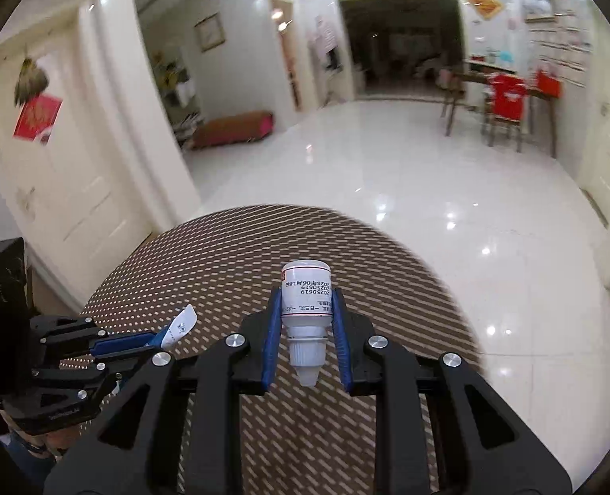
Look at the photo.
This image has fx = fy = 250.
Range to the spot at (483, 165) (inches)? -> 63.5in.
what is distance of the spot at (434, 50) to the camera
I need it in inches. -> 122.5in.
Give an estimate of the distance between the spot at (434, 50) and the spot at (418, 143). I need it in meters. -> 3.303m.
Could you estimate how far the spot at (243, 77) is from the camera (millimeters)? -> 2636mm.
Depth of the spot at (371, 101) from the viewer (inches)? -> 145.1in.
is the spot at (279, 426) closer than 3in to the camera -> No.
